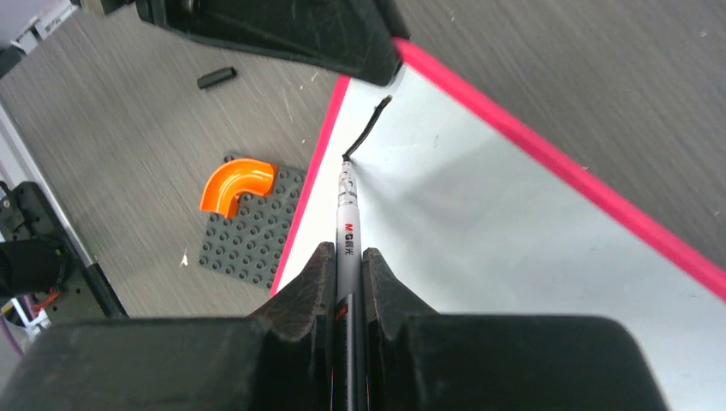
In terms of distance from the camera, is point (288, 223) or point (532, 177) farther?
point (288, 223)

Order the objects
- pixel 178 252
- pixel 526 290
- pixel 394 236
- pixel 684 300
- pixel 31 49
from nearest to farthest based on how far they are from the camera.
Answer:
pixel 684 300 → pixel 526 290 → pixel 394 236 → pixel 178 252 → pixel 31 49

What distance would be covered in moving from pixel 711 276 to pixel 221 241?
37.7cm

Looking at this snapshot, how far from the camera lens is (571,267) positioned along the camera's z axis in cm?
14.2

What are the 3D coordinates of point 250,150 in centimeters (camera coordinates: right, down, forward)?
(-11.4, -6.3, 39.2)

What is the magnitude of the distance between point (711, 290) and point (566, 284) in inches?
1.67

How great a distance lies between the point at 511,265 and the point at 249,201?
287 millimetres

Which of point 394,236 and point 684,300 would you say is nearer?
point 684,300

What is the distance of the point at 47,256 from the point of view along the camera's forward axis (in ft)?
1.350

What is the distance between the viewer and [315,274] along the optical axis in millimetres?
112

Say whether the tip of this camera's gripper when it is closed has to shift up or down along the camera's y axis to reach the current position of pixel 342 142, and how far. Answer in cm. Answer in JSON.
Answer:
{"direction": "up", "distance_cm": 5.0}

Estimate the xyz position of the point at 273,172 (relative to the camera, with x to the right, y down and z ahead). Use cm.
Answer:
(-8.4, -3.7, 36.5)

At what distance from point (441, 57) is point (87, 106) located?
1.330 ft

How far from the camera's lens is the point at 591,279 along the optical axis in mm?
140

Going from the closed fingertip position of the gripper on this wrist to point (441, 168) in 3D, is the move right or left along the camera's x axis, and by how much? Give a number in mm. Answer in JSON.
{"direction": "right", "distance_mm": 37}

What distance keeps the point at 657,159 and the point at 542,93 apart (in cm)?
11.4

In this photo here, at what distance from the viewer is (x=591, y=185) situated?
0.398 ft

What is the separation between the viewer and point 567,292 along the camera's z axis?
150 millimetres

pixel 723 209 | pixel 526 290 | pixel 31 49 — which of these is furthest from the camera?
pixel 31 49

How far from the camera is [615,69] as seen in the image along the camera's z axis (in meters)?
0.326

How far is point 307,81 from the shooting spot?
37.8cm

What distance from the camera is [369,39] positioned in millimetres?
127

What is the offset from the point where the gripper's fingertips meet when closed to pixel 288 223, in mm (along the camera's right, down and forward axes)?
(-67, -5, 226)

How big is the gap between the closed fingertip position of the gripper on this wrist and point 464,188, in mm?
53

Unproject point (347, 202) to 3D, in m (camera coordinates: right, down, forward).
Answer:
(-0.005, -0.003, 0.157)

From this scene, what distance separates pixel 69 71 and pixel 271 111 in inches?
10.37

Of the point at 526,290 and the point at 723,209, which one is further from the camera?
the point at 723,209
